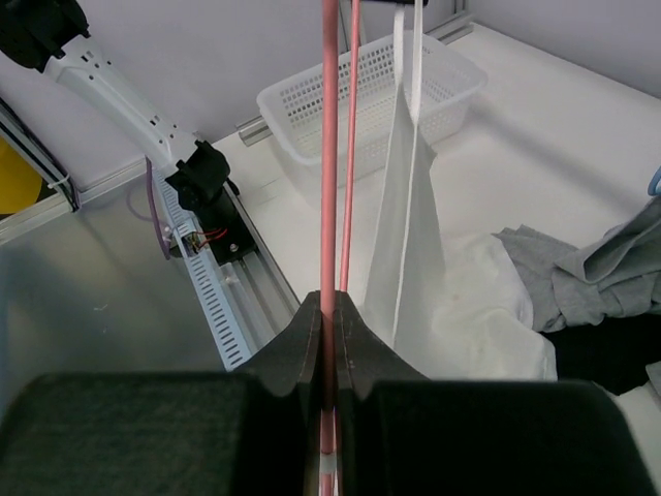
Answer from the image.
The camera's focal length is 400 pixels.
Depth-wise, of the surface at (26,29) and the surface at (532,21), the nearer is the surface at (26,29).
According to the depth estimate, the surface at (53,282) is 71.6 centimetres from the camera.
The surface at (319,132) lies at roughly 81.5 centimetres from the camera.
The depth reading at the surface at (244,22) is 79.8 centimetres.
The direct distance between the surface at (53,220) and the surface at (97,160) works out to 15.4 centimetres.
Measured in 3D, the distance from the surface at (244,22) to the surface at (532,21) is 60.7 centimetres.
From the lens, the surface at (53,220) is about 82.8 centimetres away.
